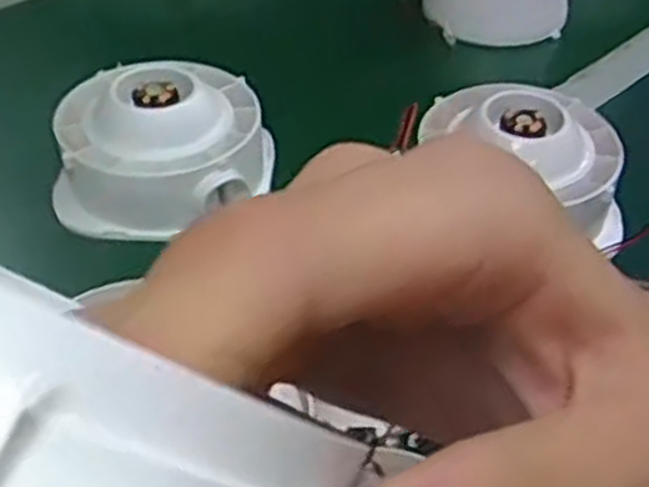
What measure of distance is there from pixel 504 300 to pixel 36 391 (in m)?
0.07

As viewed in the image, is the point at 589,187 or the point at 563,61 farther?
the point at 563,61

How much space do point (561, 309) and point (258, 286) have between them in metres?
0.06

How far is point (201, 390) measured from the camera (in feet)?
0.29

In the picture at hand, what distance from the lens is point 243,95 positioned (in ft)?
2.10

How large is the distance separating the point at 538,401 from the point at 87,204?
50.5cm

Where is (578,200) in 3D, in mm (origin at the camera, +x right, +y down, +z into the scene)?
(156, -27, 559)

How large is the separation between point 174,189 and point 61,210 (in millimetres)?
84

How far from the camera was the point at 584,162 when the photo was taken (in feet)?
1.89

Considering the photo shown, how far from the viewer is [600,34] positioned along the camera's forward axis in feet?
3.01

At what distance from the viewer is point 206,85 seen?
63.2 cm

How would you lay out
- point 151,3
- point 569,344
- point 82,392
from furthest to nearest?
1. point 151,3
2. point 569,344
3. point 82,392

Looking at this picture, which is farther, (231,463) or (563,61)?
(563,61)

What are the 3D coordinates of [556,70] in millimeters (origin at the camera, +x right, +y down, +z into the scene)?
(233, -173, 923)

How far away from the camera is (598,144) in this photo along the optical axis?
0.59 meters

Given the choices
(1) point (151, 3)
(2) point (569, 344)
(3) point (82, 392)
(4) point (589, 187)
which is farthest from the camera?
(1) point (151, 3)

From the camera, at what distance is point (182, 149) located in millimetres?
594

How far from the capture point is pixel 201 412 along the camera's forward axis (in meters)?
0.09

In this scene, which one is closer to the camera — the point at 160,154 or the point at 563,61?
the point at 160,154

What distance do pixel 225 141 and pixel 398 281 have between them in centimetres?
49.9

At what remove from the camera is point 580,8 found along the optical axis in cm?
90.3

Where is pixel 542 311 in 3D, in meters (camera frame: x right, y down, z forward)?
(0.033, 0.010, 0.136)

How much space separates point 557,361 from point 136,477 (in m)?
0.08
